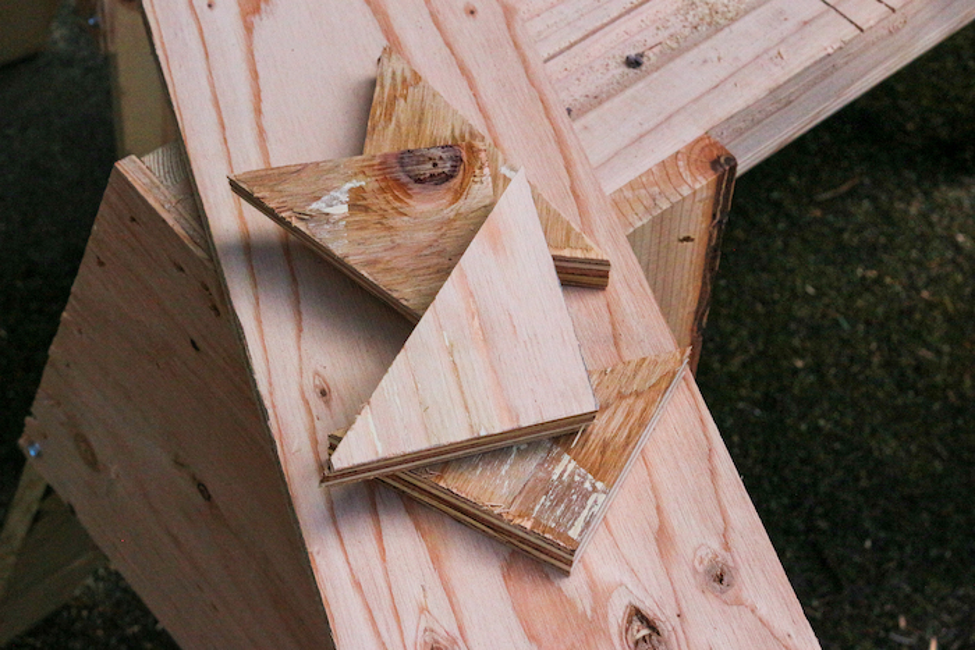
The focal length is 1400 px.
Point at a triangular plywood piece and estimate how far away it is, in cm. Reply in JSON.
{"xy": [477, 359], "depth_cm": 102.9}
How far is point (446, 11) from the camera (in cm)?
130.9
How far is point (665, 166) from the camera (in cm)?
129.8
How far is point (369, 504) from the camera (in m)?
1.043
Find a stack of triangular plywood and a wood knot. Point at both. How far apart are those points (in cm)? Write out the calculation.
Stack of triangular plywood: at (464, 320), depth ≈ 103.9 cm
Wood knot: at (432, 164), depth ≈ 111.2 cm
Offset across the image ≈ 12.7 cm
Depth offset = 111.2 − 103.9 = 7.3 cm
Total distance = √(offset across the image² + depth offset²) = √(12.7² + 7.3²) = 14.6 cm
